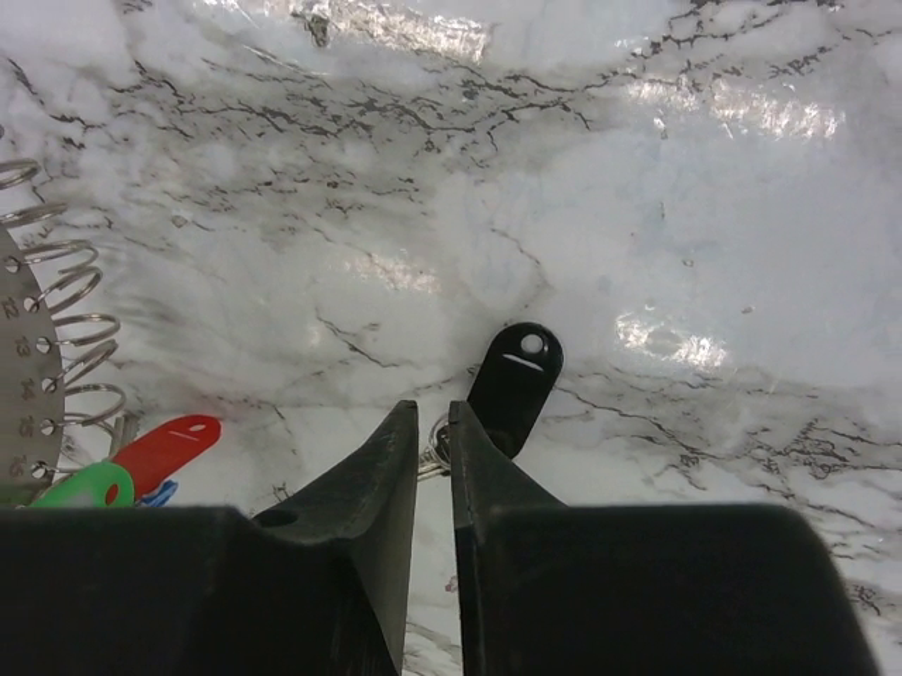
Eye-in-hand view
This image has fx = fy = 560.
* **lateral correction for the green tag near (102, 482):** left
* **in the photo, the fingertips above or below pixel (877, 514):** above
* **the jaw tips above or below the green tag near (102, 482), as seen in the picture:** above
